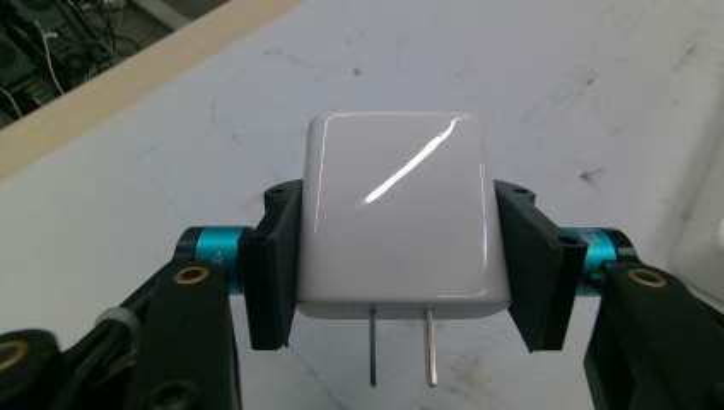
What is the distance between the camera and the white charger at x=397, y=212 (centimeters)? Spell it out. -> Nine centimetres
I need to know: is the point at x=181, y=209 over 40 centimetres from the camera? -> No
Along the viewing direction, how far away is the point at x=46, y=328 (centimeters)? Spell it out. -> Eighteen centimetres
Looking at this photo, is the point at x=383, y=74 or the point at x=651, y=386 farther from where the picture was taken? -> The point at x=383, y=74
